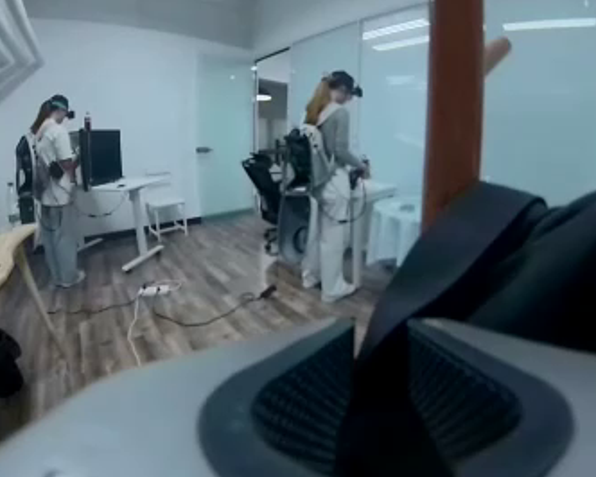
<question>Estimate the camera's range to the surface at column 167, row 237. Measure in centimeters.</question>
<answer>The surface at column 167, row 237 sits about 356.6 cm away.</answer>
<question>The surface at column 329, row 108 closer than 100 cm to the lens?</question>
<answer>no</answer>
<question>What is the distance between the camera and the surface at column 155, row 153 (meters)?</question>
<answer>Estimated at 3.446 m.</answer>
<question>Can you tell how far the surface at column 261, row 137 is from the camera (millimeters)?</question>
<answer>About 4194 mm.</answer>
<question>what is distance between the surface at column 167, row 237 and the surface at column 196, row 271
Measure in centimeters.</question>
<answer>About 119.4 cm.</answer>
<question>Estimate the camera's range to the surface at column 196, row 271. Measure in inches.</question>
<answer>The camera is 104.8 in from the surface at column 196, row 271.</answer>
